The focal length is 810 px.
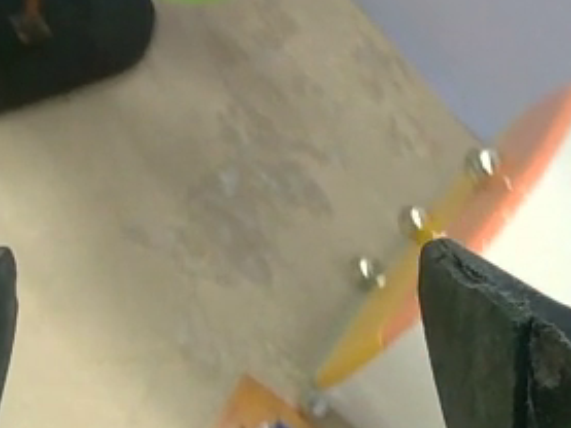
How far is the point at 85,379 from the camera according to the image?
532 mm

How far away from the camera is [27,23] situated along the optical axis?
2.002 feet

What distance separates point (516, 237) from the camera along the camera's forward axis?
1.284 feet

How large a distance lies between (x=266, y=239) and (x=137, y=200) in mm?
105

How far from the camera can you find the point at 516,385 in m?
0.10

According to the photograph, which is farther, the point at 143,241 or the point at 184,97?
the point at 184,97

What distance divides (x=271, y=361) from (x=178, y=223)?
0.12 m

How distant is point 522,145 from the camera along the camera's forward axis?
0.46 m

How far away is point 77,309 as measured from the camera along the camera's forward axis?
0.55m

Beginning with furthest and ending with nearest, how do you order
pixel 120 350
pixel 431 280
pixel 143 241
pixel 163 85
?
pixel 163 85, pixel 143 241, pixel 120 350, pixel 431 280

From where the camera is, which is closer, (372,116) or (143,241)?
(143,241)

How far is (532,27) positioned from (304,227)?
0.26 meters

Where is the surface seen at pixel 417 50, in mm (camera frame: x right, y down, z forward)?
(125, -158, 782)

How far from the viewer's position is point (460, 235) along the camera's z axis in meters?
0.42

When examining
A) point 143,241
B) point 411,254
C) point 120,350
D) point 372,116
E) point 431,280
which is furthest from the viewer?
point 372,116

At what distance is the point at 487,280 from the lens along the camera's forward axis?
0.400 ft

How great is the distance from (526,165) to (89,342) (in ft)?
1.00

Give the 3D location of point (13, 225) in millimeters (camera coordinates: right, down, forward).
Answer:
(-194, 8, 563)

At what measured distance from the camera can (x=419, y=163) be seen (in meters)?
0.72

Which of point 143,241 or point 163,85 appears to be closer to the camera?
point 143,241

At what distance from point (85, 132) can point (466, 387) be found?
53.4 cm

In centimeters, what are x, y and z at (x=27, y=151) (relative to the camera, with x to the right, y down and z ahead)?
(-19.4, -4.7, 59.3)

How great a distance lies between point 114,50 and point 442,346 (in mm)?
551
